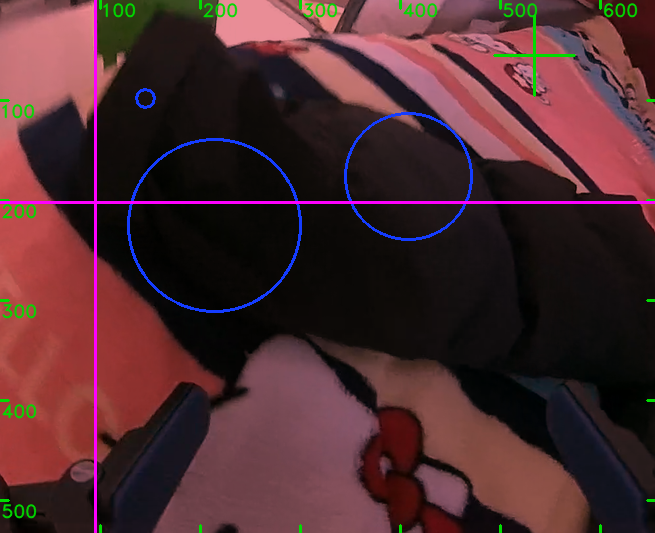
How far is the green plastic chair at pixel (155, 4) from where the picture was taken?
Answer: 531 millimetres
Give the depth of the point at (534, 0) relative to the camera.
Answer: 993 millimetres
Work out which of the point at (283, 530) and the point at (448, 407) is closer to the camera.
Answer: the point at (283, 530)
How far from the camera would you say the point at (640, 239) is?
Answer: 227 millimetres
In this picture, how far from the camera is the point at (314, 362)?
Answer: 155 millimetres
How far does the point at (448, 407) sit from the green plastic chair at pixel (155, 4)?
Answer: 710 millimetres
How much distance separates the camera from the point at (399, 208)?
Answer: 149 millimetres
